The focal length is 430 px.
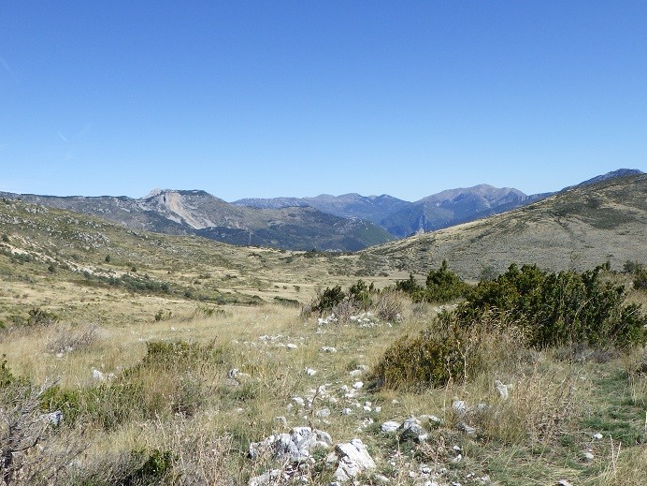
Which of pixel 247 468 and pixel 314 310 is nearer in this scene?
pixel 247 468

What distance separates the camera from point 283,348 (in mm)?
8002

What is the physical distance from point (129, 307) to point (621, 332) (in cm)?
2820

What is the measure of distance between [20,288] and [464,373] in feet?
104

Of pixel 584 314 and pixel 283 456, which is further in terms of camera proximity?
pixel 584 314

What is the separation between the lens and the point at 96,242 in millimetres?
64817

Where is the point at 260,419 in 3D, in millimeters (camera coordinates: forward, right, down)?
(4259, -624, 1746)

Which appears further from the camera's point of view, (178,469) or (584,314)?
(584,314)

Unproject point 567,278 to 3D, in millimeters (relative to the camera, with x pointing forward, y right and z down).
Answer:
(7569, 4342, 634)

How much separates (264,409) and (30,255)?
50.1m

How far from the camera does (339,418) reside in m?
4.47

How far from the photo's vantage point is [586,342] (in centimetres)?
627

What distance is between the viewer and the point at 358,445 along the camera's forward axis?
361 cm

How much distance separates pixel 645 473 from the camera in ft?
9.76

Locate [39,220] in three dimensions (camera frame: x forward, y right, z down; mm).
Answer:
(63389, -41649, -3263)

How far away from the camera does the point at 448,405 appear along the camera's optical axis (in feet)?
14.7

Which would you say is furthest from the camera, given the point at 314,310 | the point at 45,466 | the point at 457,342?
the point at 314,310

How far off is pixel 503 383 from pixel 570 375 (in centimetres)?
85

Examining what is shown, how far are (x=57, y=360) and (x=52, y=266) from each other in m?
40.7

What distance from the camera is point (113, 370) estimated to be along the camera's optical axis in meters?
6.94

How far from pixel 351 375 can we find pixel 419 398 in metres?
1.53

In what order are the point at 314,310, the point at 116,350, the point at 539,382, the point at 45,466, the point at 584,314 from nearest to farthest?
the point at 45,466 → the point at 539,382 → the point at 584,314 → the point at 116,350 → the point at 314,310

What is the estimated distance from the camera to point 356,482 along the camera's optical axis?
317 cm
